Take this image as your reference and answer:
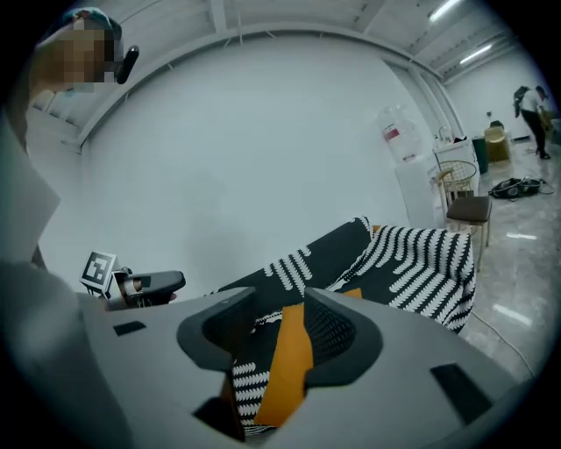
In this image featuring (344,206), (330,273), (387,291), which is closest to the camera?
(387,291)

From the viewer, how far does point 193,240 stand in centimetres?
82.1

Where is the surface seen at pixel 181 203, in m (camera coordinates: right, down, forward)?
(-0.680, -0.131, 0.804)

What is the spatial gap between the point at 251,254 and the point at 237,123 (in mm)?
954

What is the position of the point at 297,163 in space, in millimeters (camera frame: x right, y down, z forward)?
(131, -407, 876)

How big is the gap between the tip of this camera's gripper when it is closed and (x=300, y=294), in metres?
0.78

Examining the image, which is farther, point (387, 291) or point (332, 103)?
point (332, 103)

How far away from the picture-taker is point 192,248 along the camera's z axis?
821mm

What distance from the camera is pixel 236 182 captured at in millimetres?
838

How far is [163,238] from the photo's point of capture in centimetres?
79.6

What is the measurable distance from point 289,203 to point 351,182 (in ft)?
1.70

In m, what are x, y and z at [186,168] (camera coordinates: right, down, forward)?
(-0.660, -0.378, 0.796)

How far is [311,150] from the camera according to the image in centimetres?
88.3

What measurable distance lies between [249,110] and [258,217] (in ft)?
2.68

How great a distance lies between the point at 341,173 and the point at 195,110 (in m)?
1.27

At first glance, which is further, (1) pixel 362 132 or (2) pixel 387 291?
(1) pixel 362 132

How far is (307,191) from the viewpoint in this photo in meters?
0.89

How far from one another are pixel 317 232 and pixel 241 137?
0.87m

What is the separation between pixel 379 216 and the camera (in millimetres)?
958

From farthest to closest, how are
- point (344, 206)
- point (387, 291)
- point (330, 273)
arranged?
point (344, 206)
point (330, 273)
point (387, 291)

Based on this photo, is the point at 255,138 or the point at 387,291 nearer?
the point at 387,291

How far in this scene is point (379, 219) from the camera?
3.149 feet

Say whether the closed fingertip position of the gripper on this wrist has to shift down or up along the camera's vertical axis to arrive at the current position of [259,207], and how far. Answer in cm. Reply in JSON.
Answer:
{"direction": "up", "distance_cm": 14.7}

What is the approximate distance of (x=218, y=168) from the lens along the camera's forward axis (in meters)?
0.82

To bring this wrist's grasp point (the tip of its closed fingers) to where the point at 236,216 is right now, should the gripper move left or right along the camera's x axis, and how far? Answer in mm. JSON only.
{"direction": "left", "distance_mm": 273}

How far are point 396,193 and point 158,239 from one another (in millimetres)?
2050

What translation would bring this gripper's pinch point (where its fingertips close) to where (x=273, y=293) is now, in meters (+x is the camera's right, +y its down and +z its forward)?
(-0.030, 0.401, 0.673)
